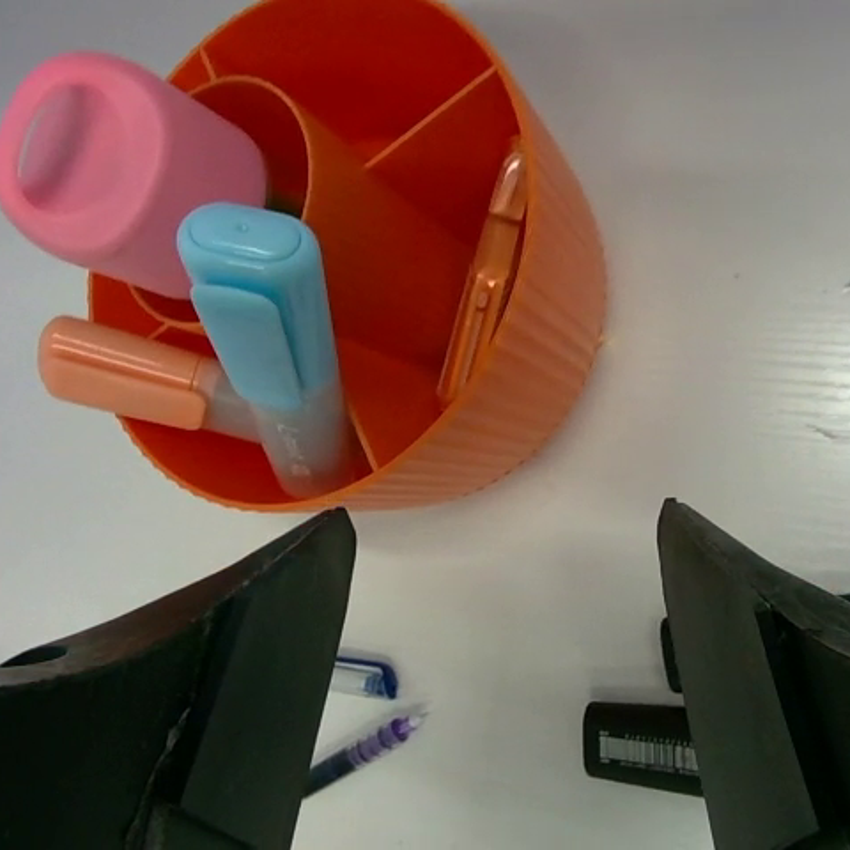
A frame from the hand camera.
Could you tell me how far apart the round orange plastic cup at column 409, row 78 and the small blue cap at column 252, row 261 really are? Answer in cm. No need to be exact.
13 cm.

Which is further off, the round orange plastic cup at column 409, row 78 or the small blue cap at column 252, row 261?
The round orange plastic cup.

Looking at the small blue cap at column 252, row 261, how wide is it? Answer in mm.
22 mm.

